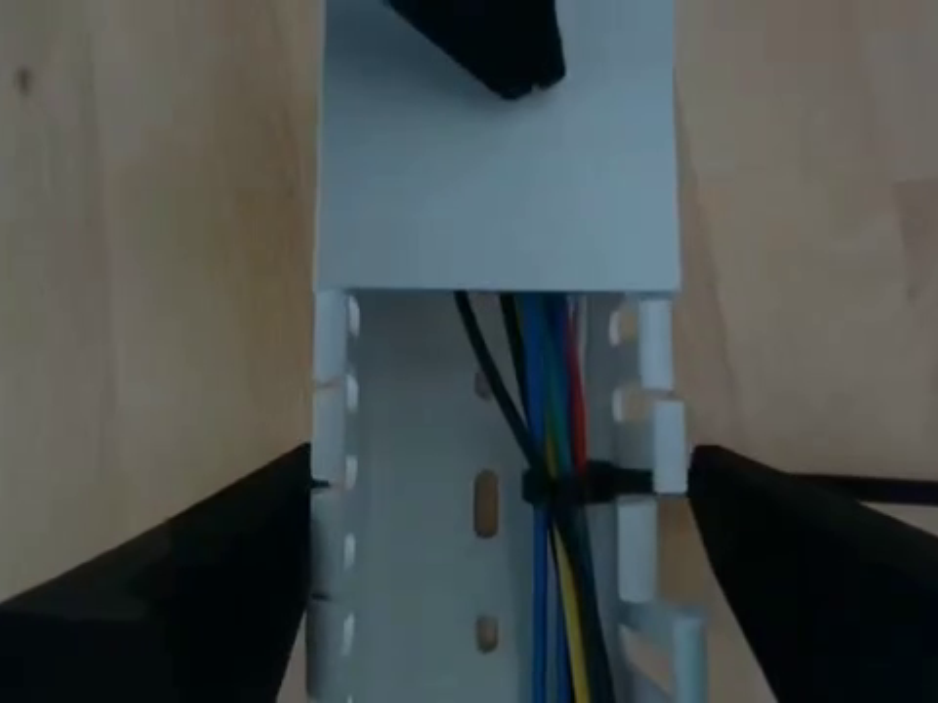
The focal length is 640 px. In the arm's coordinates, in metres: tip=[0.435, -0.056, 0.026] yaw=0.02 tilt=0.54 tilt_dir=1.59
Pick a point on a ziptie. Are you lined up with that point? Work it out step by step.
Ziptie: pixel (581, 481)
Where the gripper would land: (515, 468)
Error right in the picture ≈ 0.012 m
Error up in the picture ≈ -0.002 m
Picture right, in the arm's axes = (cos(yaw), sin(yaw)) = (cos(0.02), sin(0.02)) = (1.000, 0.020)
Picture up, in the arm's axes = (-sin(yaw), cos(yaw)) = (-0.020, 1.000)
Move = error right × picture right + error up × picture up = 0.012 × (1.000, 0.020) + (-0.002) × (-0.020, 1.000) = (0.012, -0.002) m
Goal = tip + move = (0.435, -0.056) + (0.012, -0.002) = (0.447, -0.058) m
Distance to move = √(0.012² + (-0.002)²) = 0.012 m
Lined up (within 0.02 m)? 0.012 < 0.02, so yes
